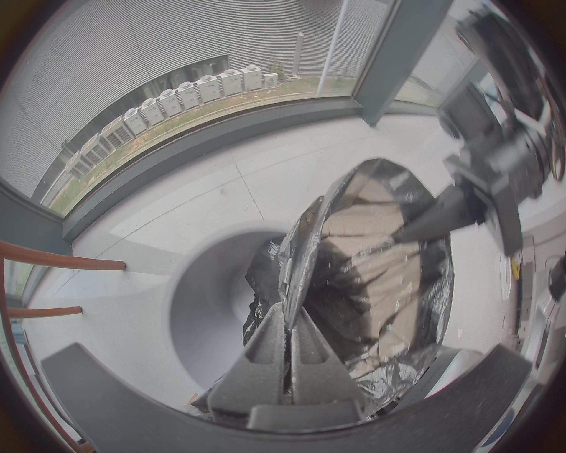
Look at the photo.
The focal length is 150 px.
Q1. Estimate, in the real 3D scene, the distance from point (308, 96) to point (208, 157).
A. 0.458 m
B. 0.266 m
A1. A. 0.458 m

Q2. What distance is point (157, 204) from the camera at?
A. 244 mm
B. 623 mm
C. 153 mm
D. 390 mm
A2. D. 390 mm

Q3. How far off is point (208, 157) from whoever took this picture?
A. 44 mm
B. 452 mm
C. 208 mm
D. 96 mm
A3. B. 452 mm

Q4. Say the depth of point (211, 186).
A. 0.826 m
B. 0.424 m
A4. B. 0.424 m

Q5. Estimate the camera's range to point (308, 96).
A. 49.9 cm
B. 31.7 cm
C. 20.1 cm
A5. A. 49.9 cm

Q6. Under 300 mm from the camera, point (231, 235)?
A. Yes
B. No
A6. A. Yes

